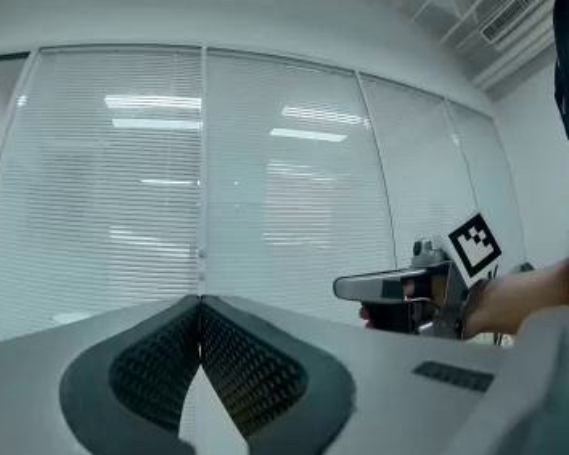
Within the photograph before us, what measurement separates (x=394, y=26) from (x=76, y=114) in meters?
2.978

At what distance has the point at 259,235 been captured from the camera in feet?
4.041

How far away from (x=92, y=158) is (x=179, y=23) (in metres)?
1.098

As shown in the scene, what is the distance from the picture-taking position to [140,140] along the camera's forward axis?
1025mm

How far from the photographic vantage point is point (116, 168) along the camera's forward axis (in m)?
0.964

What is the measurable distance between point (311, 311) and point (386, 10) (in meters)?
2.965

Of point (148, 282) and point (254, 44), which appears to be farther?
point (254, 44)

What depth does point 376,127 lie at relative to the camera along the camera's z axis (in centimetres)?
165.2

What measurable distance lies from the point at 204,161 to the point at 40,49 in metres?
1.372

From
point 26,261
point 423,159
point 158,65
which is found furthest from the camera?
point 423,159

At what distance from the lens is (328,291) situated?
4.446 feet

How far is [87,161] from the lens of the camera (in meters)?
0.898

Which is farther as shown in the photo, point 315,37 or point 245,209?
point 315,37

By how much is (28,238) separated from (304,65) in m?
1.987

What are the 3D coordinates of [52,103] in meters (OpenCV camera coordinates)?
(-1.245, -0.660, 0.803)

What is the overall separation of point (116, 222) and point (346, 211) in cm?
123.2

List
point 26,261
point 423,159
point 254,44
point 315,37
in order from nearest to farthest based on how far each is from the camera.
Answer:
point 26,261, point 254,44, point 315,37, point 423,159

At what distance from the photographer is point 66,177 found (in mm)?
847

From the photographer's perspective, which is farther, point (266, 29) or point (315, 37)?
point (315, 37)

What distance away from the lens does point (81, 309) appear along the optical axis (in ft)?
2.778

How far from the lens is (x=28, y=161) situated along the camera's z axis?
0.744 meters

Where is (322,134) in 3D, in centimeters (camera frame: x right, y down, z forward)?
(25.0, -55.4, 146.0)

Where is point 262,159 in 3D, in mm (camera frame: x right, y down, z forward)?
(-106, -360, 1283)
